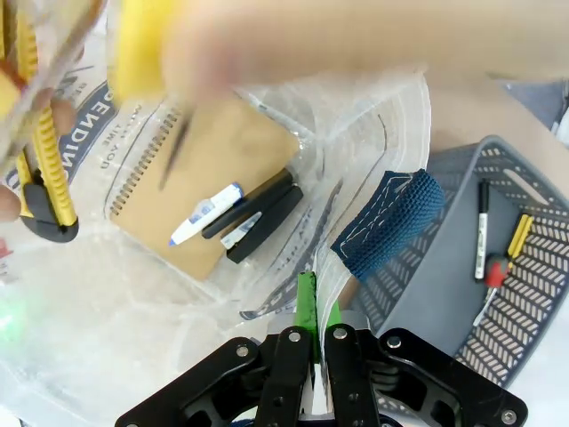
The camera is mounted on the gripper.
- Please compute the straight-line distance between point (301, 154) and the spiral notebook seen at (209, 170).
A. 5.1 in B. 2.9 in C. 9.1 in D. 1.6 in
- B
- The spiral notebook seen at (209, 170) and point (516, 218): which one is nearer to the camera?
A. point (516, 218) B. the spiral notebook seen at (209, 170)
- B
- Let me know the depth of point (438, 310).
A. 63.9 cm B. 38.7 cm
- B
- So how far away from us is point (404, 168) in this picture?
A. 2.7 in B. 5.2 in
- B
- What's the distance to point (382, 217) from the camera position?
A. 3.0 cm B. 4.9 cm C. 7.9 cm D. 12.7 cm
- D
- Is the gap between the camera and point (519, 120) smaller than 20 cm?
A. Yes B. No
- B
